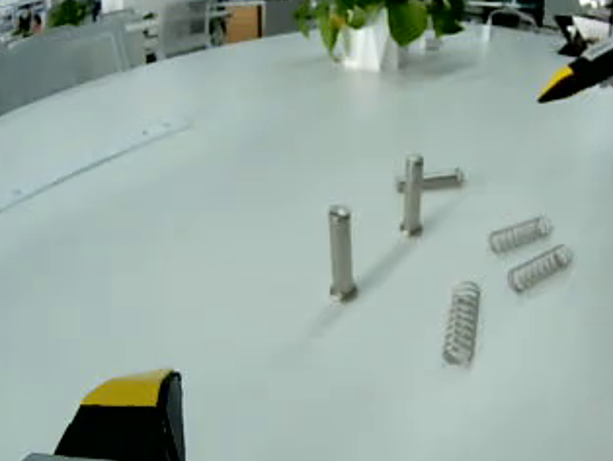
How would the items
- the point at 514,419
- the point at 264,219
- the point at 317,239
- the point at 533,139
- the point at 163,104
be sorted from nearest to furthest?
the point at 514,419 → the point at 317,239 → the point at 264,219 → the point at 533,139 → the point at 163,104

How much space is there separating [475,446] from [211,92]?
2.170 ft

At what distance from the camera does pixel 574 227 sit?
0.277 metres

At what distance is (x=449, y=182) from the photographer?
346 millimetres

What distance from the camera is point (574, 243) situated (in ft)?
0.859

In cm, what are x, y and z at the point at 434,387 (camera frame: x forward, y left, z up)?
(18.4, -5.9, -7.8)

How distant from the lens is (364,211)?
0.324 m

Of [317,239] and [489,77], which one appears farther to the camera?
[489,77]

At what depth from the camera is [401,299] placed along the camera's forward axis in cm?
23.9

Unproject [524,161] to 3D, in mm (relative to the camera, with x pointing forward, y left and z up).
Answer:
(380, -223, 72)

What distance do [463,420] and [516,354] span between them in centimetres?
5.2

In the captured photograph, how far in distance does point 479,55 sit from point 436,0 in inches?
11.61

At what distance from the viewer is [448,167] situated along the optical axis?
0.381 metres

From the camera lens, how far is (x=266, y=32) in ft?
14.632

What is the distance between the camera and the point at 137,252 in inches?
11.85

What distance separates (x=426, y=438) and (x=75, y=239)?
1.022 ft

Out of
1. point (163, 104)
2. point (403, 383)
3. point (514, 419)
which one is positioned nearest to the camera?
point (514, 419)

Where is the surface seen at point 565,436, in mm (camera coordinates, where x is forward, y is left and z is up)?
(145, -111, -99)

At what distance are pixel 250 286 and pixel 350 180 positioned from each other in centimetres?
15.5

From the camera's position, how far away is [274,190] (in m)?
0.363

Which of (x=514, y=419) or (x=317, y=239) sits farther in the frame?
(x=317, y=239)

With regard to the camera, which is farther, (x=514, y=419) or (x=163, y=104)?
(x=163, y=104)

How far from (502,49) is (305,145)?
2.932ft
